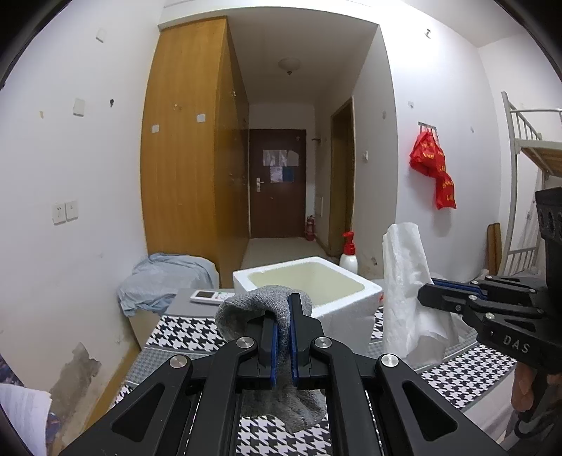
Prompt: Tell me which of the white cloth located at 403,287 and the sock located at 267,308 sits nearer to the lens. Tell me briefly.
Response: The sock is the nearer one.

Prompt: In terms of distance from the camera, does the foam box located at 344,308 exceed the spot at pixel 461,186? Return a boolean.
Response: False

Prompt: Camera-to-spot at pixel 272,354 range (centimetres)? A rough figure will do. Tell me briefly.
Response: 8cm from the camera.

